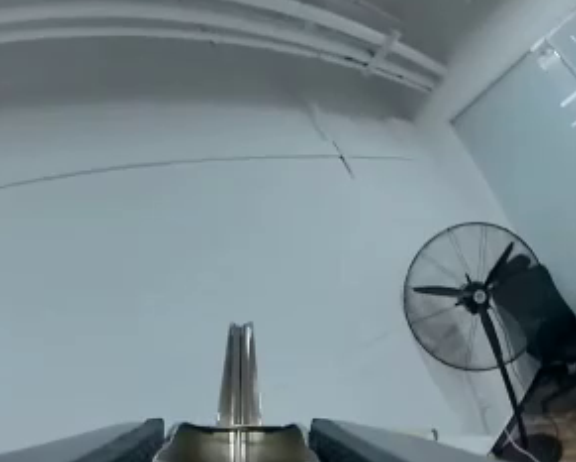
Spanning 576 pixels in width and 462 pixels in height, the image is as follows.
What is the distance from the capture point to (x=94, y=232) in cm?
100.1

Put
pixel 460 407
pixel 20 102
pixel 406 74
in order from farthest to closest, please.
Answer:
pixel 406 74 → pixel 460 407 → pixel 20 102

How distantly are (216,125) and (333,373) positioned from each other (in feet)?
4.605

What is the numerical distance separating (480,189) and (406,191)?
3.042ft

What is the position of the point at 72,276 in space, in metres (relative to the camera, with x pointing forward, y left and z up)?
(0.882, 0.760, -0.141)

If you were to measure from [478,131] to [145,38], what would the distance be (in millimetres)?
2789

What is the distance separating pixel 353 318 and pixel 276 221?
1.957 ft

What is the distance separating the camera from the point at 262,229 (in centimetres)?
139.6

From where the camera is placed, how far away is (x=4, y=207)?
2.836ft

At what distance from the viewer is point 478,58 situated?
239.2cm

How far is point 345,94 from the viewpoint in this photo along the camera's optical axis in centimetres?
263.7

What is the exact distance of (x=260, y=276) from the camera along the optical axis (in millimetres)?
1260

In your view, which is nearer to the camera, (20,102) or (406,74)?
(20,102)

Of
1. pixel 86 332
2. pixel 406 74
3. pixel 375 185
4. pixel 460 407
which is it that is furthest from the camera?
pixel 406 74

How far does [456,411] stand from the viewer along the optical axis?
144.2 centimetres

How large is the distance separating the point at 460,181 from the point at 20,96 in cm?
335.9

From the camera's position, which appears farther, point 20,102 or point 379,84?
point 379,84

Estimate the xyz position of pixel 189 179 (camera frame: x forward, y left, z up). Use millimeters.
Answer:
(1346, 452, 249)

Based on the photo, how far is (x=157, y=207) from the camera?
1.193 metres

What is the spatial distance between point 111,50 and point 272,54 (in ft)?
4.305

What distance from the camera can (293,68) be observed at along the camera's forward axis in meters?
2.459

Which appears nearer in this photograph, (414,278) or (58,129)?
(58,129)

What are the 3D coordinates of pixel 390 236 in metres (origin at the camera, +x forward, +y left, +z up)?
(1.857, -0.638, -0.027)
